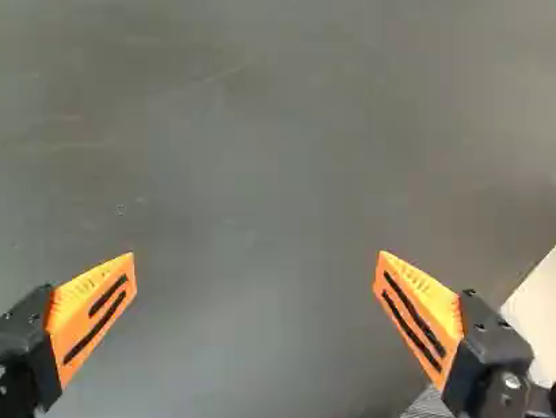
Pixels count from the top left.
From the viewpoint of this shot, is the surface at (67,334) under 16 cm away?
yes

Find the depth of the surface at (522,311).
about 120 cm

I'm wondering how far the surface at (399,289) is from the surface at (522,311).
about 132 cm

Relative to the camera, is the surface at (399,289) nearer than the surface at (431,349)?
no

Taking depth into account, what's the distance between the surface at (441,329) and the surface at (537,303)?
about 131 cm

